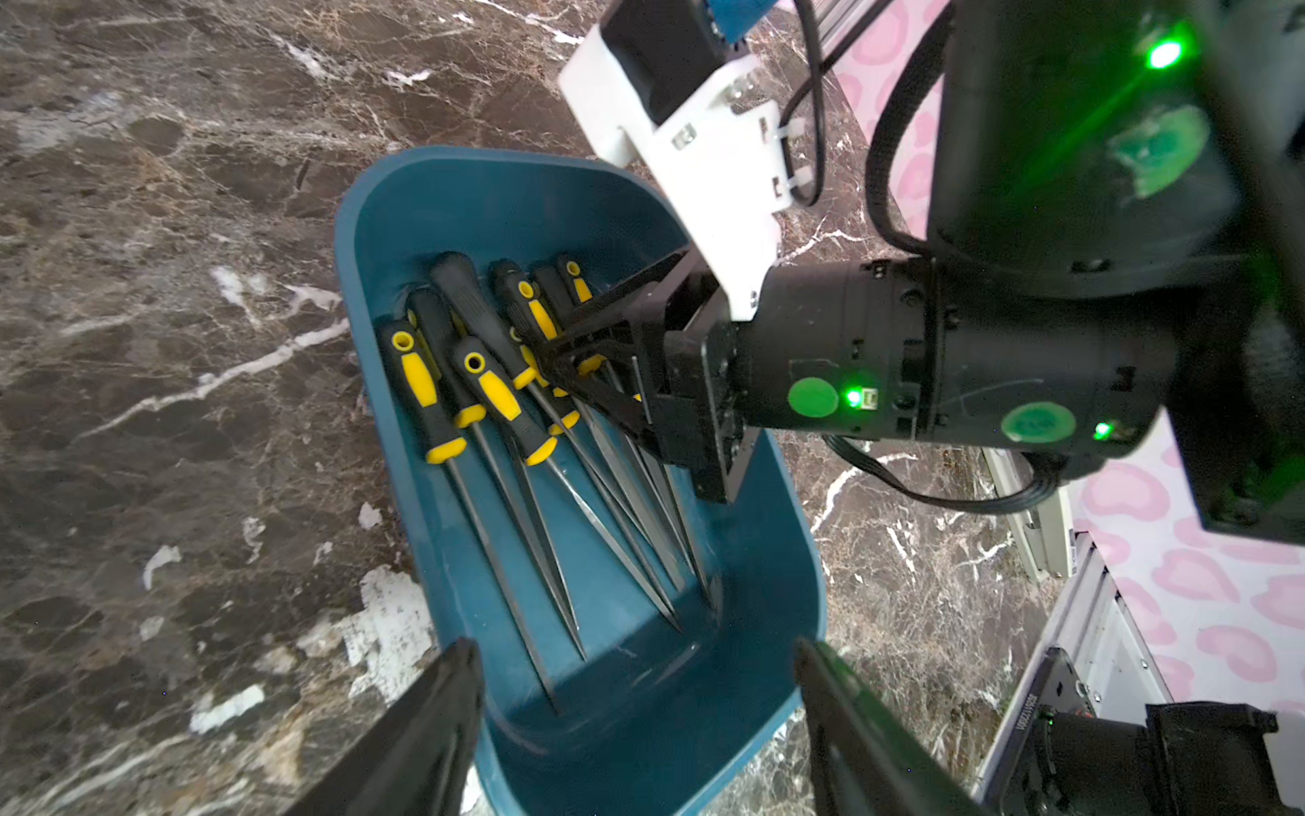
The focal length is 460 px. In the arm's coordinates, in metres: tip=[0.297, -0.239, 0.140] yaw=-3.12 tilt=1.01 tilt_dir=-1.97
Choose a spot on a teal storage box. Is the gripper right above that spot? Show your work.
Teal storage box: at (673, 704)
Spot straight below the gripper: (477, 643)
Gap right in the picture: about 0.080 m
Gap up in the picture: about -0.024 m
Picture right, in the arm's axes = (cos(yaw), sin(yaw)) = (cos(-3.12), sin(-3.12)) = (-1.000, -0.022)
Picture up, in the arm's axes = (-sin(yaw), cos(yaw)) = (0.022, -1.000)
Move = gap right * picture right + gap up * picture up = 0.080 * (-1.000, -0.022) + (-0.024) * (0.022, -1.000) = (-0.081, 0.022) m
Goal = tip + move = (0.297, -0.239) + (-0.081, 0.022) = (0.216, -0.217) m
Distance to move = sqrt((-0.081)^2 + 0.022^2) = 0.084 m
Lined up (within 0.02 m)? 0.084 >= 0.02, so no
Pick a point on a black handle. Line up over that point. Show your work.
Black handle: at (410, 369)
Spot straight below the gripper: (477, 643)
Gap right in the picture: about -0.047 m
Gap up in the picture: about 0.101 m
Picture right, in the arm's axes = (cos(yaw), sin(yaw)) = (cos(-3.12), sin(-3.12)) = (-1.000, -0.022)
Picture up, in the arm's axes = (-sin(yaw), cos(yaw)) = (0.022, -1.000)
Move = gap right * picture right + gap up * picture up = -0.047 * (-1.000, -0.022) + 0.101 * (0.022, -1.000) = (0.049, -0.100) m
Goal = tip + move = (0.297, -0.239) + (0.049, -0.100) = (0.346, -0.339) m
Distance to move = sqrt(0.049^2 + (-0.100)^2) = 0.111 m
Lined up before moving (within 0.02 m)? 0.111 >= 0.02, so no
